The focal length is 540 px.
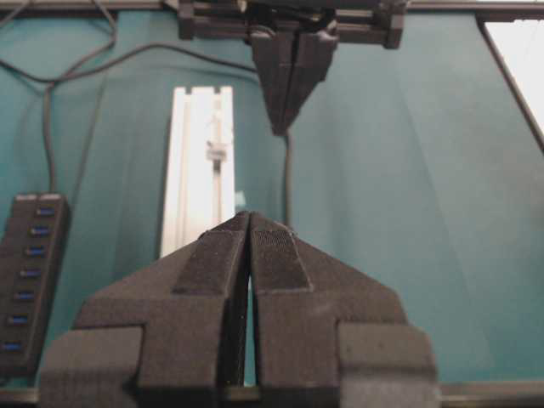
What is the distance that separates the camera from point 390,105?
0.579 meters

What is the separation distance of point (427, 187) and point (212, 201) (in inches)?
7.94

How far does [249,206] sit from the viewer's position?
0.494 m

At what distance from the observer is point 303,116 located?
22.50 inches

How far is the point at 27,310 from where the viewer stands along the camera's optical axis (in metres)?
0.408

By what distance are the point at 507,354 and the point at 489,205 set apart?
146 millimetres

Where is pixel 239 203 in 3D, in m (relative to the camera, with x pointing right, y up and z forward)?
(-0.021, -0.003, 0.495)

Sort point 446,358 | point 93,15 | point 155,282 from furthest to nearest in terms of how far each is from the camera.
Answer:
1. point 93,15
2. point 446,358
3. point 155,282

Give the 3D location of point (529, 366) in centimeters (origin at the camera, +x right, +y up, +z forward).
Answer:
(19.7, -12.3, 39.6)

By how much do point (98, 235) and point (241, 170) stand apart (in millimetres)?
146

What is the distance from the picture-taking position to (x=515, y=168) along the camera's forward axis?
52.3 centimetres

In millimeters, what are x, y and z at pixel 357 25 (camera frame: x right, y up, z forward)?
(55, 101, 314)

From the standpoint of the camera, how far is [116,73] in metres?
0.604

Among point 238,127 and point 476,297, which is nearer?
point 476,297

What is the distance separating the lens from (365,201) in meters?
0.498

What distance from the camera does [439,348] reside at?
40.5 cm

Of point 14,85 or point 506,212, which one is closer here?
point 506,212

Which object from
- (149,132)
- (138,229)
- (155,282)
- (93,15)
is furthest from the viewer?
(93,15)

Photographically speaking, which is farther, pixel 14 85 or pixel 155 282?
pixel 14 85

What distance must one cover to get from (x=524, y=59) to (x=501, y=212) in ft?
0.788

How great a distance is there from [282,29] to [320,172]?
24.4 cm

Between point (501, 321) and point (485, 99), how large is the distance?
0.270 meters

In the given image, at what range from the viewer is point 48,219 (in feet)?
1.518
